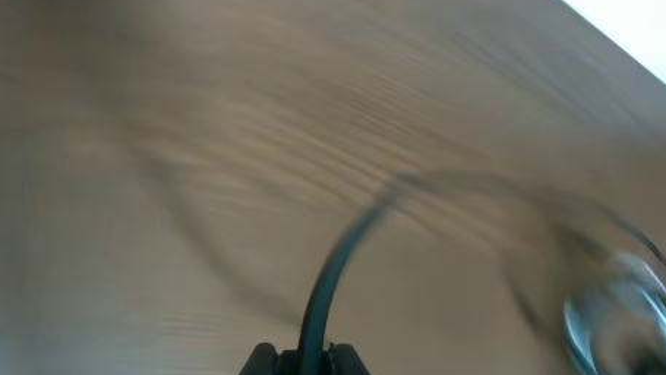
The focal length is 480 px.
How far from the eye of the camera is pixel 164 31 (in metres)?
0.31

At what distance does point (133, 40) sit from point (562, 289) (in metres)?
0.53

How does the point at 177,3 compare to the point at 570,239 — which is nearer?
the point at 177,3

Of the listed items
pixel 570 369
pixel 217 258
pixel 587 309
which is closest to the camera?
pixel 217 258

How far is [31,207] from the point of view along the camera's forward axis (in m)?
0.25

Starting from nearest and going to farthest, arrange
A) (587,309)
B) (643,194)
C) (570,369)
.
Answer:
(570,369), (587,309), (643,194)

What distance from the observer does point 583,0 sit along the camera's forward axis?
64.3 cm

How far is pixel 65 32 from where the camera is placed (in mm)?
272

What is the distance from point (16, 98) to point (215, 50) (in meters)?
0.13

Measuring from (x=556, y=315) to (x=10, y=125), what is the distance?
1.863ft

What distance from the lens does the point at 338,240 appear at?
1.243ft

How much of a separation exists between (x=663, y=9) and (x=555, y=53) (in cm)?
16.1

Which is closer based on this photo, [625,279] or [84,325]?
[84,325]

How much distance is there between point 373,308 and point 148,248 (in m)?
0.19

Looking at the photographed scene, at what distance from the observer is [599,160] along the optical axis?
0.67m

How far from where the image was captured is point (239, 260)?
324 mm

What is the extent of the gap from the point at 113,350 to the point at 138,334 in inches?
0.64

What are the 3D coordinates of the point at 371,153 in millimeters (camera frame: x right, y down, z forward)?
(32, -29, 410)

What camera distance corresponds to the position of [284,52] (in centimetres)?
36.7

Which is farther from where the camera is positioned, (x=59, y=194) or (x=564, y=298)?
(x=564, y=298)

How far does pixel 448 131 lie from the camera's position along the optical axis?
47.8cm

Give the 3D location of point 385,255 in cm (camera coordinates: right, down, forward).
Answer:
(4.4, 5.8, 40.8)

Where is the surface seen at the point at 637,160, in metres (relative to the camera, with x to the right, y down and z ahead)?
(0.464, -0.041, 0.749)
